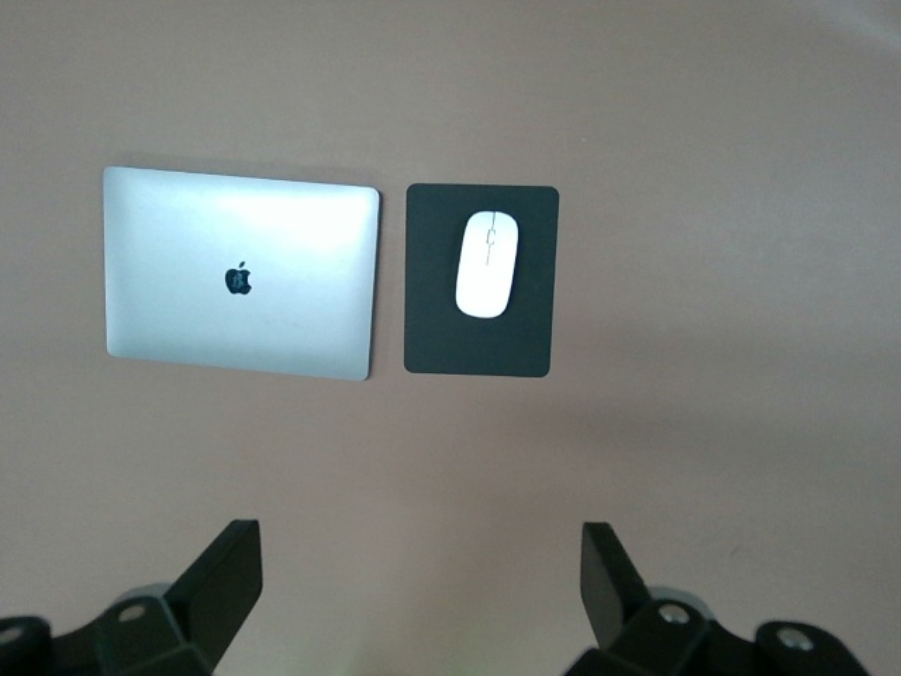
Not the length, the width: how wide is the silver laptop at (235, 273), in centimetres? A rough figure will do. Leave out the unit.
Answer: 21
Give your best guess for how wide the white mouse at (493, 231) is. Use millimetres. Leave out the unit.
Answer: 59
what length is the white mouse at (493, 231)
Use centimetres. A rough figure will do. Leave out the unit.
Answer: 11
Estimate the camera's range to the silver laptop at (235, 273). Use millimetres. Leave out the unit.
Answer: 602
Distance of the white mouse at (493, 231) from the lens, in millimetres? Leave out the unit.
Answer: 575
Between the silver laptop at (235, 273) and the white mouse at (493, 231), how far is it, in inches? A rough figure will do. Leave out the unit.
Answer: 11
